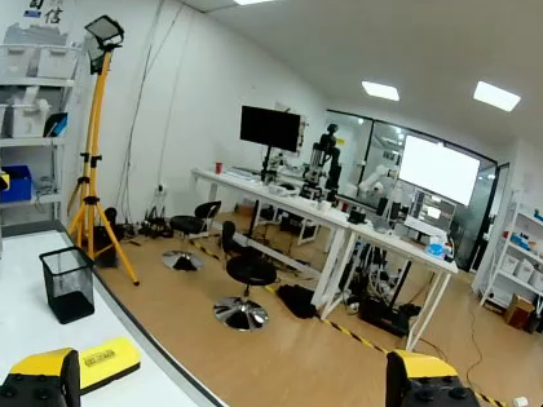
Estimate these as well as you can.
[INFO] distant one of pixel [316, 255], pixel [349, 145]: Pixel [349, 145]
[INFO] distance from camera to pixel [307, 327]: 1.76 metres
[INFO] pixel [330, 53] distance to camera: 3.43 metres
